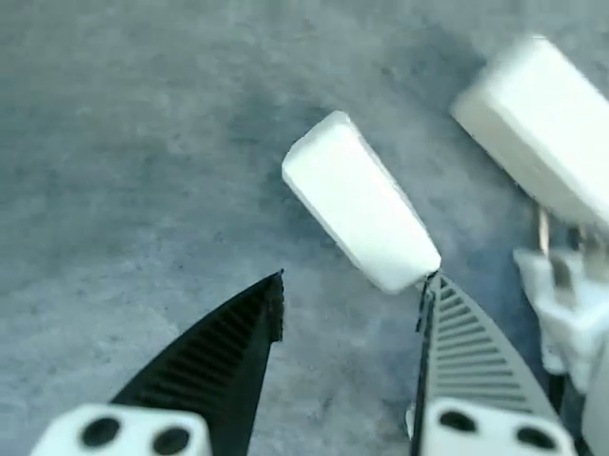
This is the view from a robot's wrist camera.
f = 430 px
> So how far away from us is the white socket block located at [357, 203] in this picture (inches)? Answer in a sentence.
The z-distance from the camera to the white socket block located at [357, 203] is 4.8 in.
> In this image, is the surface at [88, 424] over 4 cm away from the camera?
yes
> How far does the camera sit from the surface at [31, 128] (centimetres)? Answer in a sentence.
The range from the camera to the surface at [31, 128] is 14.0 cm.
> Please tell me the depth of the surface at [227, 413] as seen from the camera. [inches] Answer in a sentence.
The distance between the lens and the surface at [227, 413] is 3.3 in.
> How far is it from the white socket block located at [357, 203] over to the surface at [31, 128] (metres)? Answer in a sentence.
A straight line from the white socket block located at [357, 203] to the surface at [31, 128] would be 0.108 m long.
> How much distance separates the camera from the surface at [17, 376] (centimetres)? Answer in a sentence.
The range from the camera to the surface at [17, 376] is 15.8 cm.
